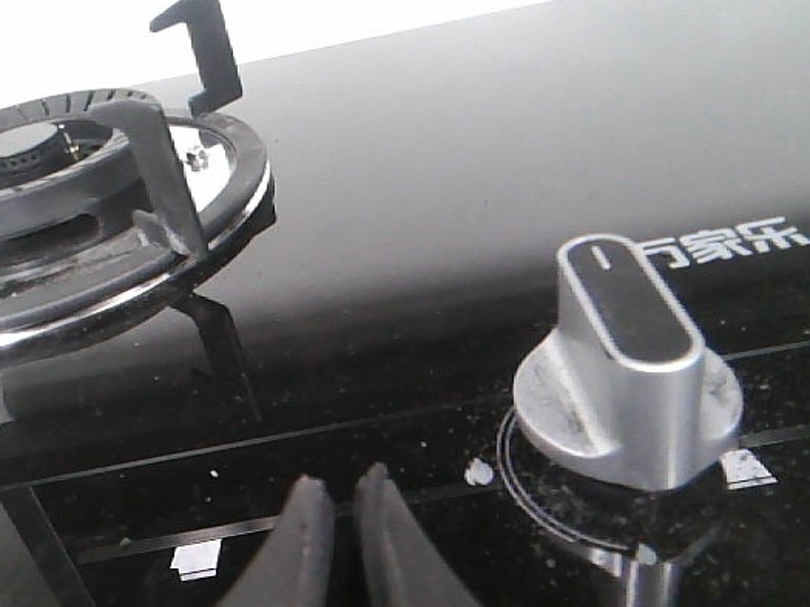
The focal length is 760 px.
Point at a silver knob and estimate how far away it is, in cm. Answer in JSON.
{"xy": [628, 365], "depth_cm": 13.4}
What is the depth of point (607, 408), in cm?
14.5
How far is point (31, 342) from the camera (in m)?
0.253
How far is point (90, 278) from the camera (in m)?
0.260
